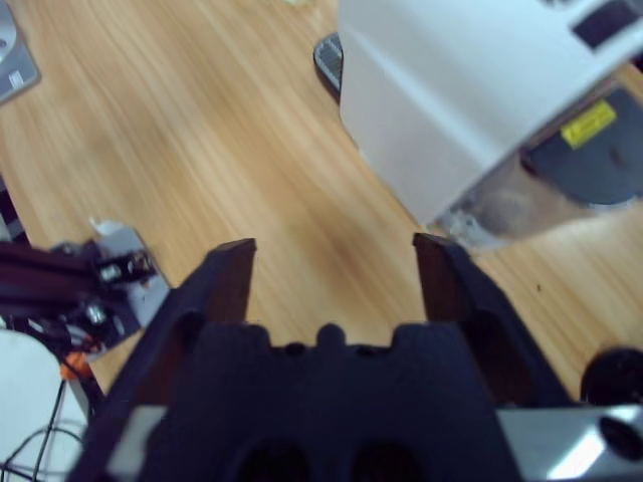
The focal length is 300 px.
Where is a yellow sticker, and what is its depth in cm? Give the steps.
Location: (588, 123)
Edge pixels: (580, 113), (595, 135)
Span in the image = √((595 − 580)² + (135 − 113)²) = 27 px
Physical span ≈ 1.7 cm
Distance = focal length × physical span ÷ span in the image = 300 × 1.7 ÷ 27 = 18.9 cm
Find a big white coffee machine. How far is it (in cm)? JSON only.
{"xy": [472, 90], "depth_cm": 18.5}
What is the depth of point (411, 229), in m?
0.346
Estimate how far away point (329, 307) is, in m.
0.324
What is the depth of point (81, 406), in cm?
29.7
